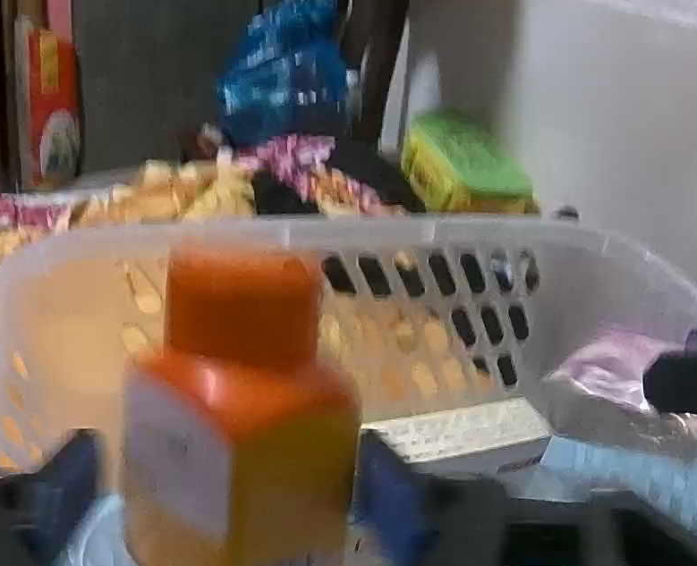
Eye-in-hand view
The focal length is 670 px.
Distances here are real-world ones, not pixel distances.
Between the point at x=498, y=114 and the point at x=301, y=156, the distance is 0.41 m.
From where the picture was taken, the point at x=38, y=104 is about 2.20 m away.
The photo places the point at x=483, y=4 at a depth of 1.28 m.
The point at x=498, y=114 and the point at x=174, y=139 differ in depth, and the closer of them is the point at x=498, y=114.
